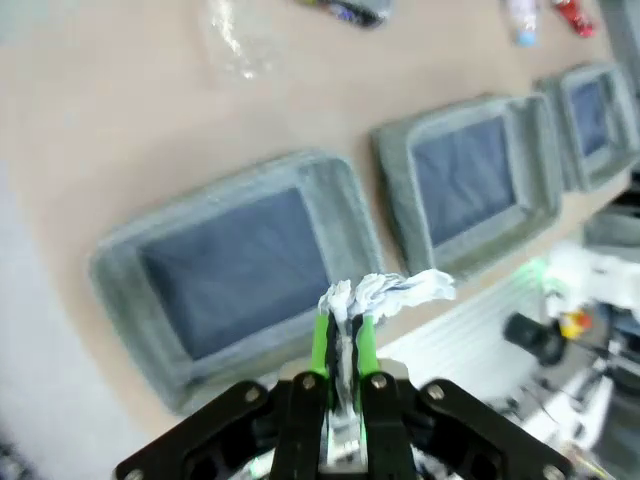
1. Depth to the tissue at (x=385, y=292), please.
15 centimeters.
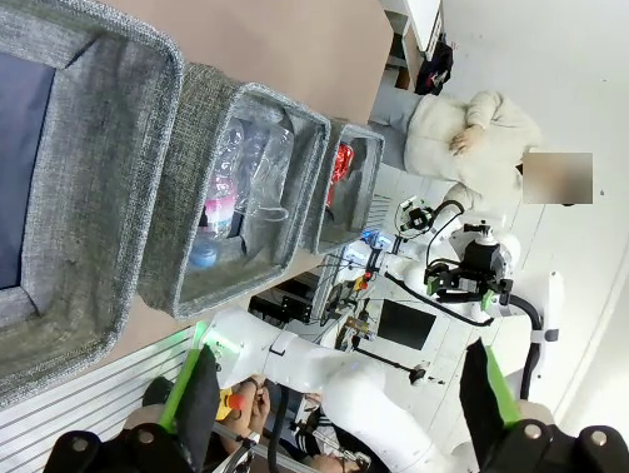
2. Depth to the point at (x=63, y=30), please.
24 centimeters.
